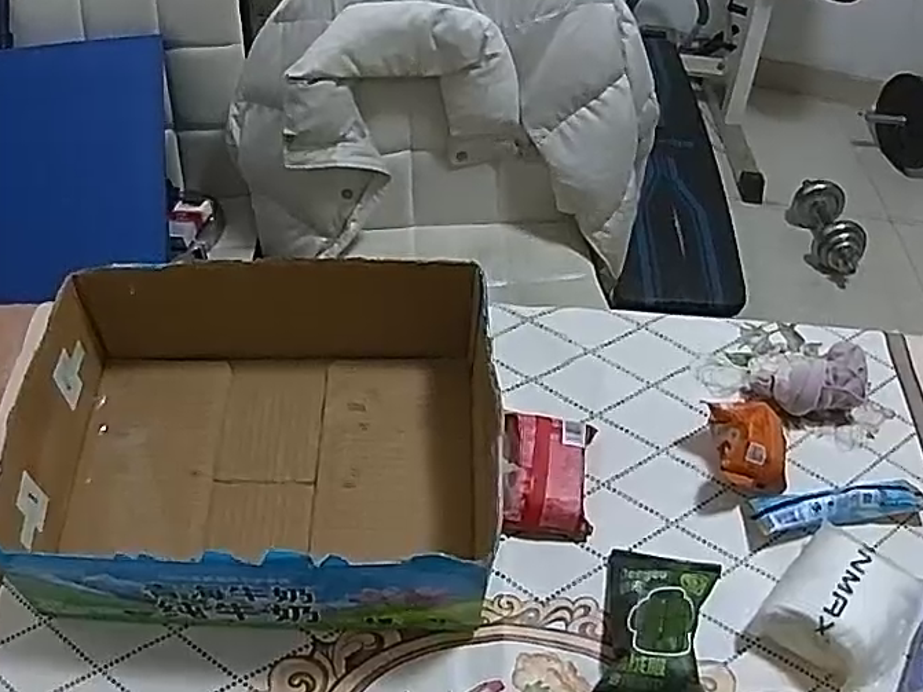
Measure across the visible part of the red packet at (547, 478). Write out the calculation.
Physical size ≈ 9.3 cm
Endpoints: (545, 537), (550, 416)
Size in the image = √((550 - 545)² + (537 - 416)²) = 121 px
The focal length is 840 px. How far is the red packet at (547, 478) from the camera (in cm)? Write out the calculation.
Distance = focal length · physical size / size in the image = 840 · 9.3 / 121 = 64.6 cm
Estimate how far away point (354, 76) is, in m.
1.006
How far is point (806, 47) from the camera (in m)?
2.141
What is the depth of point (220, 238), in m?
1.229
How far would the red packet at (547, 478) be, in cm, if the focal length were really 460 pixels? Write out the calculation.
Distance = focal length · physical size / size in the image = 460 · 9.3 / 121 = 35.4 cm
